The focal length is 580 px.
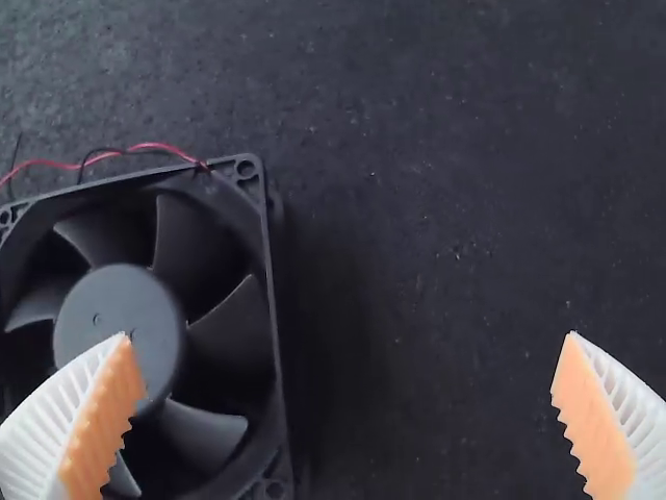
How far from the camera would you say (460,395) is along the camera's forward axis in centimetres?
16.4

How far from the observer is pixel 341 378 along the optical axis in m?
0.169

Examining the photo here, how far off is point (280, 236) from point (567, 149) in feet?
0.346

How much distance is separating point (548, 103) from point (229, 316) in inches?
5.36

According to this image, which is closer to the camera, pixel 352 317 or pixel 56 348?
pixel 56 348

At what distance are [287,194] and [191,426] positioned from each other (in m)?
0.085

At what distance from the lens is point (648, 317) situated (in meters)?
0.165

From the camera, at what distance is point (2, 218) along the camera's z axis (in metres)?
0.153

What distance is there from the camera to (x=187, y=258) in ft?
0.505

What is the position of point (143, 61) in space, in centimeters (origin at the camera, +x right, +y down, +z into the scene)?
(-8.3, -8.5, 21.5)

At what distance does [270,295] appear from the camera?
143 millimetres

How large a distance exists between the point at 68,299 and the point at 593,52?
8.38 inches

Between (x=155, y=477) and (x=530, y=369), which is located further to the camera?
(x=530, y=369)

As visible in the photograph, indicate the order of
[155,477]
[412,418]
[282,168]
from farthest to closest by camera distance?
[282,168] > [412,418] > [155,477]

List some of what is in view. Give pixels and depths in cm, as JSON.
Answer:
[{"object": "hub", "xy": [109, 306], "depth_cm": 14.7}]

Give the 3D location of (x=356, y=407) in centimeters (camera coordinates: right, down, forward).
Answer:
(0.5, 4.3, 16.6)

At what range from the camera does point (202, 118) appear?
202 millimetres

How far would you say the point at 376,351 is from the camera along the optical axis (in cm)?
17.1
